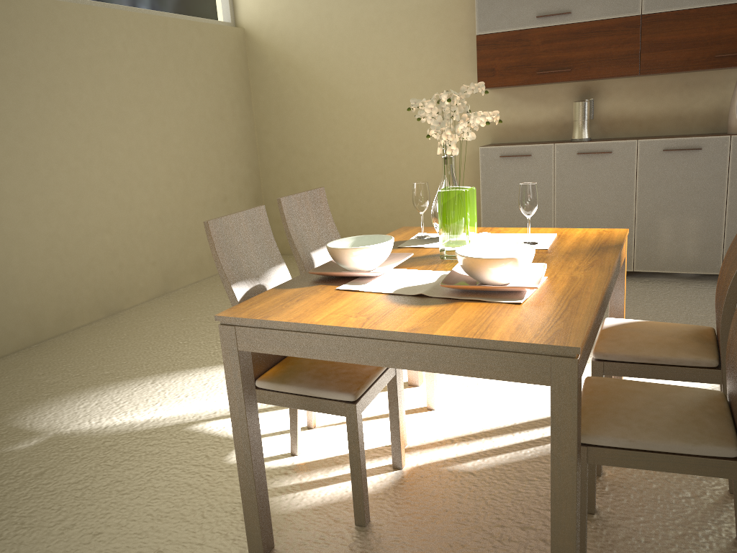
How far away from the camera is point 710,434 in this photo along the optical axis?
5.25ft

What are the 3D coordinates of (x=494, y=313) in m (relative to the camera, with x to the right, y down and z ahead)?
(0.33, 0.10, 1.66)

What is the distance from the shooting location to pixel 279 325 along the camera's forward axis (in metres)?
1.73

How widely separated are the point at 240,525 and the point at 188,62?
4348 mm

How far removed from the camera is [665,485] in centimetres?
221

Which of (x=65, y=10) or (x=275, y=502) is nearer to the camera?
(x=275, y=502)

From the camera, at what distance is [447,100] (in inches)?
80.8

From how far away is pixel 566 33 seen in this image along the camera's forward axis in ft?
15.0

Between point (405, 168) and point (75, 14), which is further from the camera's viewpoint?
point (405, 168)

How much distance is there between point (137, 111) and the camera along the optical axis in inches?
194

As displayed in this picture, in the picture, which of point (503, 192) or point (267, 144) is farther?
point (267, 144)

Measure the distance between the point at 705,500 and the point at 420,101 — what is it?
1.63m

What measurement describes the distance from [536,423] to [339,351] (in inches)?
53.8

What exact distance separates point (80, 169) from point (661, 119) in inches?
167

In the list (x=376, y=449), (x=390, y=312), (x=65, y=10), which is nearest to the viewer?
(x=390, y=312)

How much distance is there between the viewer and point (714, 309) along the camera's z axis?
3970mm

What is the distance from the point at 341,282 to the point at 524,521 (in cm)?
98

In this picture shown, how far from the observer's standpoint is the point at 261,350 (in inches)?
70.3

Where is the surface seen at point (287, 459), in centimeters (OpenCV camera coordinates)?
(-32, 73, 256)

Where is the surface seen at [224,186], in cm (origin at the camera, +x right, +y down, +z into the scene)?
(-134, -84, 591)

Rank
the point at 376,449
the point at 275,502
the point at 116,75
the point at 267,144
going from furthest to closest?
the point at 267,144
the point at 116,75
the point at 376,449
the point at 275,502

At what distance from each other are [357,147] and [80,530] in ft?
14.1

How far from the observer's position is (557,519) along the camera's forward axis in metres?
1.52
